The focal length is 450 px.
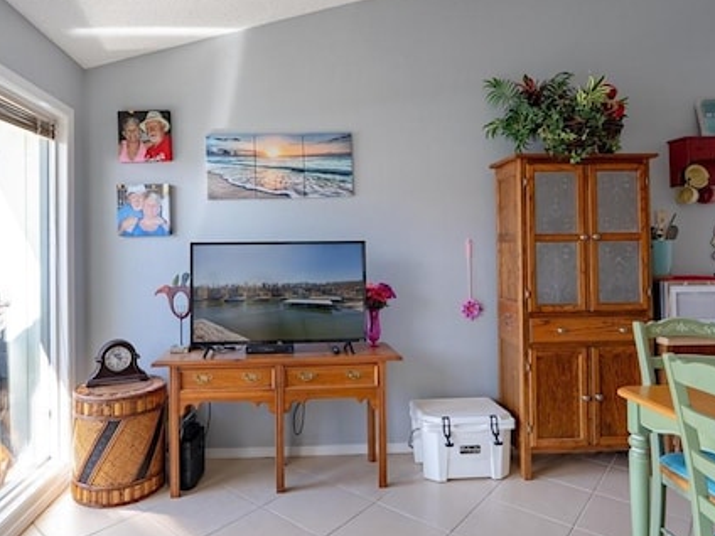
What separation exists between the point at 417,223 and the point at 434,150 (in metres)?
0.49

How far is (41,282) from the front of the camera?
2413 mm

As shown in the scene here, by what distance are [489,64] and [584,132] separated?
0.79 meters

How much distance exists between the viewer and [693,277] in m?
2.89

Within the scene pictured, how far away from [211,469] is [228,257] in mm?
1295

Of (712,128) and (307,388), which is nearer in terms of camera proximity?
(307,388)

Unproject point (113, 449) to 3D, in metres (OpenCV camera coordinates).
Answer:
(-1.24, 0.91, 2.24)

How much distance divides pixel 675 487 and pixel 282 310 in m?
1.82

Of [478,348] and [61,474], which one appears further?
[478,348]

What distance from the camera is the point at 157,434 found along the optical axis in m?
2.38

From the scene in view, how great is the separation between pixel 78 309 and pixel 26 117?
3.75ft

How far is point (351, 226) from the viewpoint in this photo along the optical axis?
9.47 ft

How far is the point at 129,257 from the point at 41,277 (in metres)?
0.49

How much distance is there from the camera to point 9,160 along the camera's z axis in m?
2.09

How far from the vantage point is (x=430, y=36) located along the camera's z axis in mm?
2899

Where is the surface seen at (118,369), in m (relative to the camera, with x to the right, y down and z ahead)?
(-1.32, 0.56, 2.41)

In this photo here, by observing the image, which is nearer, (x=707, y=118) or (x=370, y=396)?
(x=370, y=396)

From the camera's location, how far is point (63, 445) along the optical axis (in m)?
2.51

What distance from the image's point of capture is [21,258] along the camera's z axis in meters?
2.22

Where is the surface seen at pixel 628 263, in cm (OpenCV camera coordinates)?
(152, -4, 271)

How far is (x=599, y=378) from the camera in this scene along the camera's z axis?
2.70m
